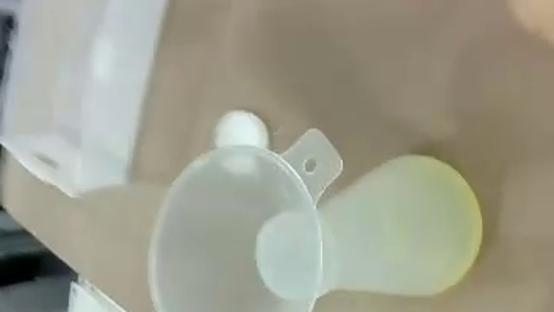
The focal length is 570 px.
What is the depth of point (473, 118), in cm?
39.3
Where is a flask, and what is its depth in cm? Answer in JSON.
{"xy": [407, 228], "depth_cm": 42.3}
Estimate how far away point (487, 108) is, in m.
0.385
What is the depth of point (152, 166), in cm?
60.6
